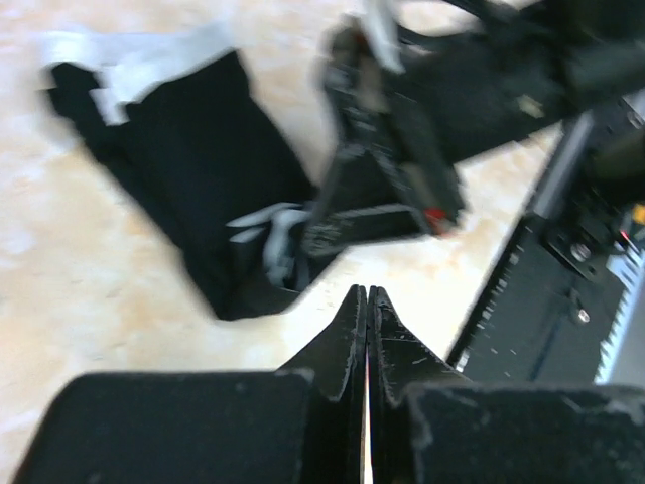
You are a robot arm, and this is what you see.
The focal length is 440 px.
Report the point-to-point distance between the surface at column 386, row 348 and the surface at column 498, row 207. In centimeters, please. ~28.8 cm
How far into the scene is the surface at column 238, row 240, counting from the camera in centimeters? ~25.3 cm
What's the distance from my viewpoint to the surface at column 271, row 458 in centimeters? ~3.1 cm
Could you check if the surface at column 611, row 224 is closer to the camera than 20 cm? No
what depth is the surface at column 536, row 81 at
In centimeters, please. ~16.5 cm
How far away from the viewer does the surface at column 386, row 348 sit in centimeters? ~9.0 cm
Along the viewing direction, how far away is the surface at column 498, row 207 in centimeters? ~34.2 cm
